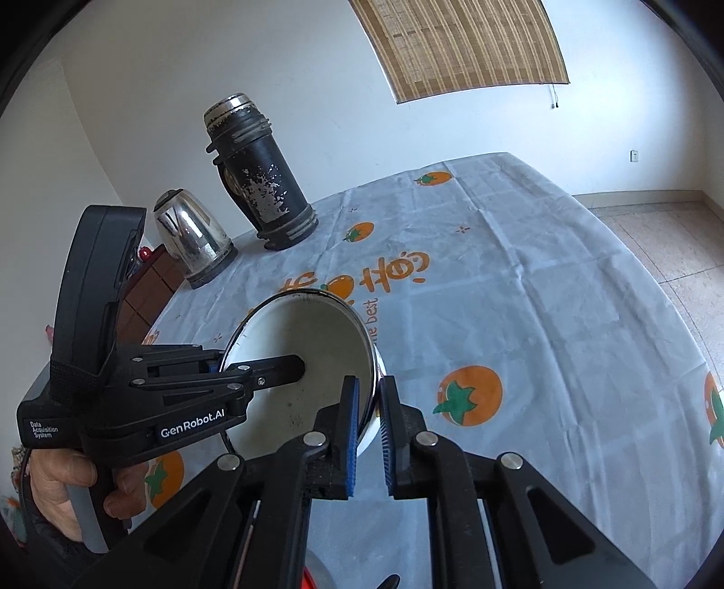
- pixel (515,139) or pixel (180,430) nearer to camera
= pixel (180,430)
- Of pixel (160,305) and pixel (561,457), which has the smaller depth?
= pixel (561,457)
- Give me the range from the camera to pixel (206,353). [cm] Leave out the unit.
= 16.8
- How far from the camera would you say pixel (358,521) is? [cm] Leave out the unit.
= 16.0
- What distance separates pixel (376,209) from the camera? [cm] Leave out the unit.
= 51.3
